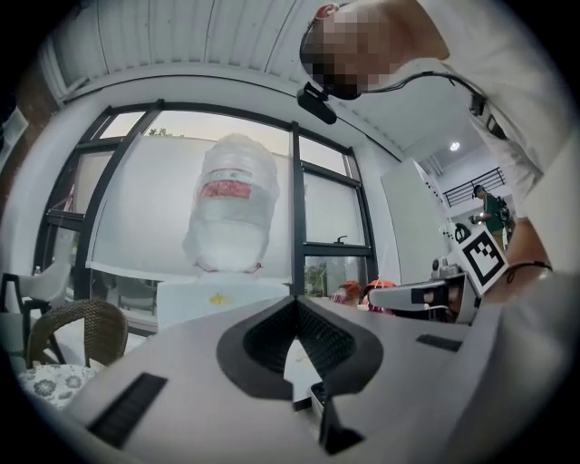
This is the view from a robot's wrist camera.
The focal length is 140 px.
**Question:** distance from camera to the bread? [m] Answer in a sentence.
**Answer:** I can't tell, because I don't see any bread.

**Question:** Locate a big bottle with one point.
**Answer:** <231, 204>

